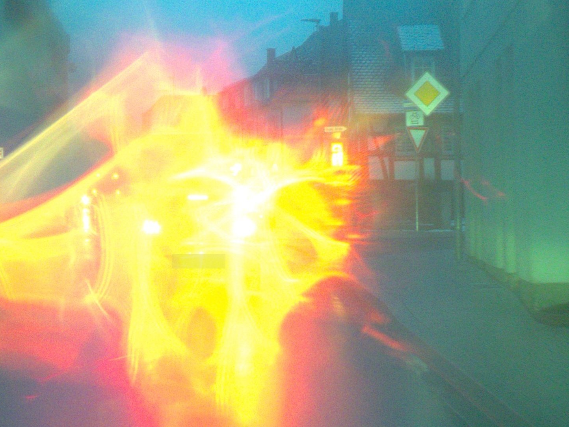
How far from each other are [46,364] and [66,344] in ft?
5.34

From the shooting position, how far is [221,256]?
57.7 feet

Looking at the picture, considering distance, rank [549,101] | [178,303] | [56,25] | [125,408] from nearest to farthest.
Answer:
[125,408], [549,101], [178,303], [56,25]

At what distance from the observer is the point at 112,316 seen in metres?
17.6

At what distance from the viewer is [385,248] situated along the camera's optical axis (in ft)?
79.0

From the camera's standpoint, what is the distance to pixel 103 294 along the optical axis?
57.7 feet

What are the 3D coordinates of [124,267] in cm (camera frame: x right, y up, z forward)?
(-210, -70, 1773)

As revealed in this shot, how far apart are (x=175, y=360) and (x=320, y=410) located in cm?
890

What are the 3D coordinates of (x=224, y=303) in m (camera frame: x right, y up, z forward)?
(-0.79, -1.17, 17.63)

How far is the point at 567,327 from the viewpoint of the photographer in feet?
44.1

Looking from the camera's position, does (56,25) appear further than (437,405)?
Yes

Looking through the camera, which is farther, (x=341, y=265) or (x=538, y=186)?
(x=341, y=265)

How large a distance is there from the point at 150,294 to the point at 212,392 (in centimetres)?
149

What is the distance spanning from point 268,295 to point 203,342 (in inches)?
40.9

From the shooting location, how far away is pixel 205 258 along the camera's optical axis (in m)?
17.6

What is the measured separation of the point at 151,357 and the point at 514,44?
20.0 feet

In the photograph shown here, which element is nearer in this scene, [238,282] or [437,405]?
[238,282]

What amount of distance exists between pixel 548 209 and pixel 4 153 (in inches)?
1684

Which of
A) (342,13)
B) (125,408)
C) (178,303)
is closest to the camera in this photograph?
(125,408)

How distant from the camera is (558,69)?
13933mm

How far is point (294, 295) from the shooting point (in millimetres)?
17550

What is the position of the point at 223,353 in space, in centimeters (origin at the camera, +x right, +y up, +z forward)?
(-80, -181, 1765)

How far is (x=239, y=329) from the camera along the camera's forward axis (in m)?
17.6
